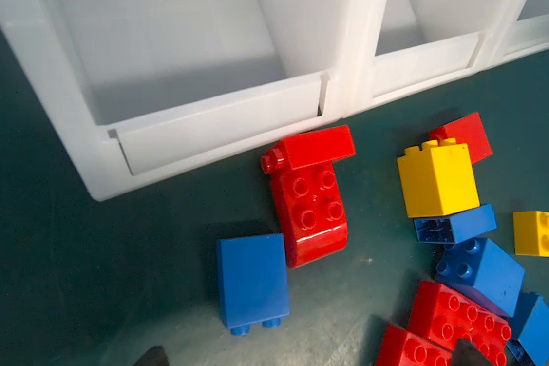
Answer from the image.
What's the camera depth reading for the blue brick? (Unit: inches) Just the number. 6.2
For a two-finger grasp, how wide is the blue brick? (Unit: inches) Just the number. 1.3
